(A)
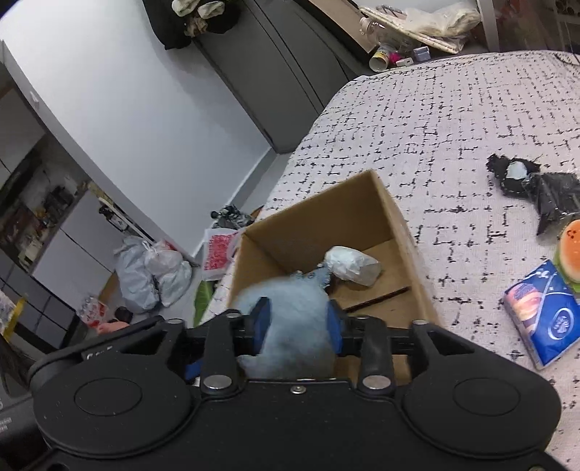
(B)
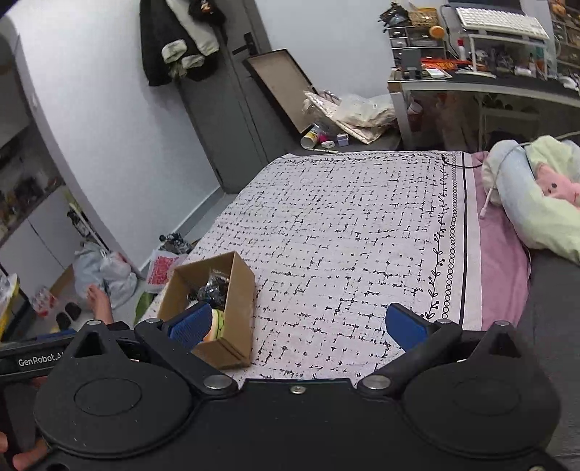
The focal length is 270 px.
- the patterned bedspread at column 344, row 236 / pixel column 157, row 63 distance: 1.42 meters
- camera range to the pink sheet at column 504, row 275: 0.36 meters
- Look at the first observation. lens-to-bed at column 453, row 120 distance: 0.34 meters
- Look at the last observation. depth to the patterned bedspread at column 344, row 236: 0.56 meters
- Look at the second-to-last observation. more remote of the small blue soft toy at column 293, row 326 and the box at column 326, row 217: the box
